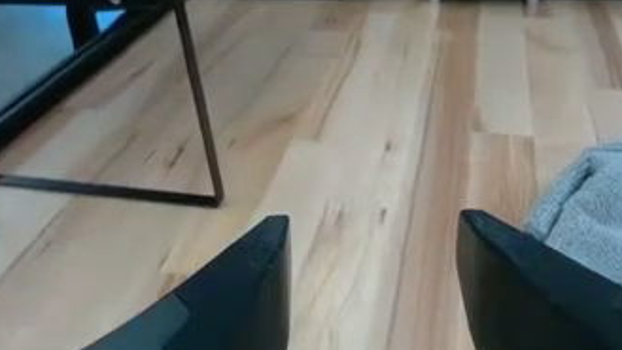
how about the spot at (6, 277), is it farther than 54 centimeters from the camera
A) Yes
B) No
B)
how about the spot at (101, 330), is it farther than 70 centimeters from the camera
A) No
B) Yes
A)
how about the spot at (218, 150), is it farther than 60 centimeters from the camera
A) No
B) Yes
A)
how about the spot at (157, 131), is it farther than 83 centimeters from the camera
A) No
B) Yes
A)
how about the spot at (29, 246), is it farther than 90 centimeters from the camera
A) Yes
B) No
B)
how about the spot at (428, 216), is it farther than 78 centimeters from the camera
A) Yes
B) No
B)
